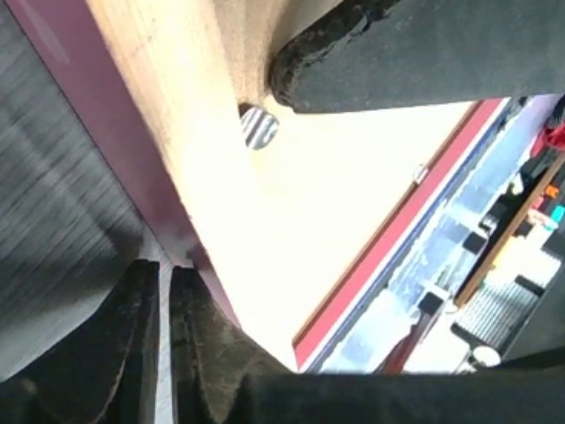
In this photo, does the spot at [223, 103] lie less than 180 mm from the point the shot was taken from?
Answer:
Yes
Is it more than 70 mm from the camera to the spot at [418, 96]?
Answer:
Yes
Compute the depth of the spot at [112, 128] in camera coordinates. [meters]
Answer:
About 0.091 m.
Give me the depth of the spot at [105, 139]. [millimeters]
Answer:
Depth: 98 mm.
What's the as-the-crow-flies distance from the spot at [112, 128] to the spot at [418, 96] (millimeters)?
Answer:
Around 65 mm.
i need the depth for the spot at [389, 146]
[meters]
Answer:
I'd estimate 0.252 m.
